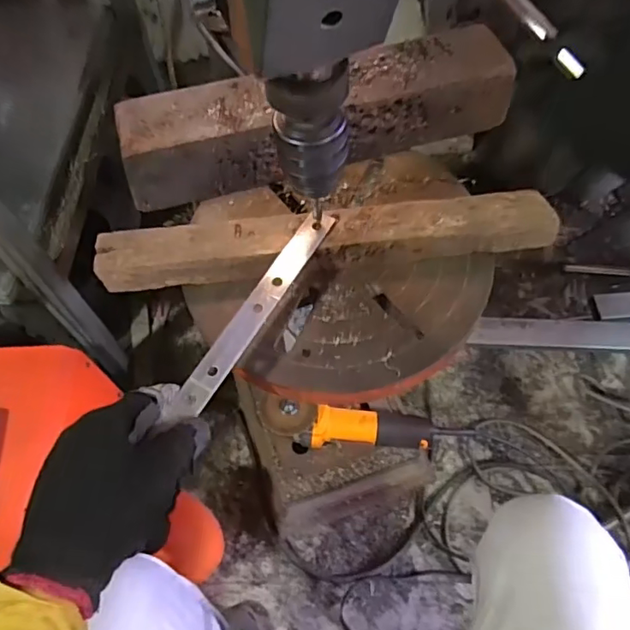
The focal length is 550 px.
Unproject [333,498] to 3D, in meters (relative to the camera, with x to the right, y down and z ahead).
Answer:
(0.032, 0.318, 0.957)

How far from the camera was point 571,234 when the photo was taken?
1281mm

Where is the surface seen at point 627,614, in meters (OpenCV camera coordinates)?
(0.278, 0.267, 0.491)

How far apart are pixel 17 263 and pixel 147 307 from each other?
1.565ft

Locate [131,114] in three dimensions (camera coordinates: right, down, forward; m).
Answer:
(-0.185, -0.203, 0.558)

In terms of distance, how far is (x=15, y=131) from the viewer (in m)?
1.083

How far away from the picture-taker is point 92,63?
1.090 m

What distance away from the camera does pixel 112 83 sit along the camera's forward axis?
3.702 feet

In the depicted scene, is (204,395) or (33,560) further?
(204,395)

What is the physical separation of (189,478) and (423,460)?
446 millimetres

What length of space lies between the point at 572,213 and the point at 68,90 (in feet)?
3.893

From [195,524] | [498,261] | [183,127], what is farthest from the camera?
[498,261]

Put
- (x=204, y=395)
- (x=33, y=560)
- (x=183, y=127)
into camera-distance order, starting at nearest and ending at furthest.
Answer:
(x=33, y=560)
(x=204, y=395)
(x=183, y=127)

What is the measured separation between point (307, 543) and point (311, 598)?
0.294 ft

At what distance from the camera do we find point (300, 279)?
549mm

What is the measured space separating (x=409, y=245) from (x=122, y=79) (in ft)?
2.998

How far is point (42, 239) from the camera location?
89.9 cm

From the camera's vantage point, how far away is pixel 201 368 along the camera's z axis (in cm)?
45.9

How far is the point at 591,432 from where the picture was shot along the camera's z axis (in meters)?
1.072

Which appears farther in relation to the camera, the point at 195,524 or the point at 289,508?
the point at 289,508

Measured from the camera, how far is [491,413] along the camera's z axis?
109.3cm

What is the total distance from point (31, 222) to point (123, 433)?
0.630m
